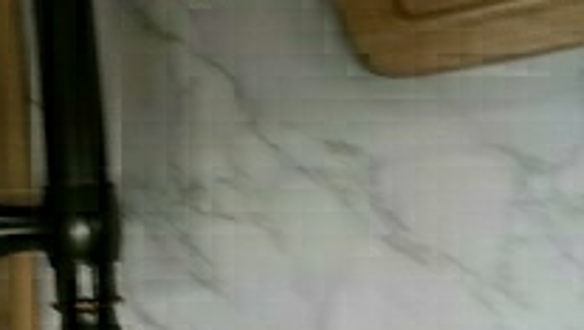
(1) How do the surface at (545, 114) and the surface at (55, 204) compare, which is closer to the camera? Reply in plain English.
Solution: Of the surface at (545, 114) and the surface at (55, 204), the camera is closer to the surface at (55, 204).
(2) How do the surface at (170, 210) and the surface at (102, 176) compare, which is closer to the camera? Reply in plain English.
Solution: Of the surface at (170, 210) and the surface at (102, 176), the camera is closer to the surface at (102, 176).
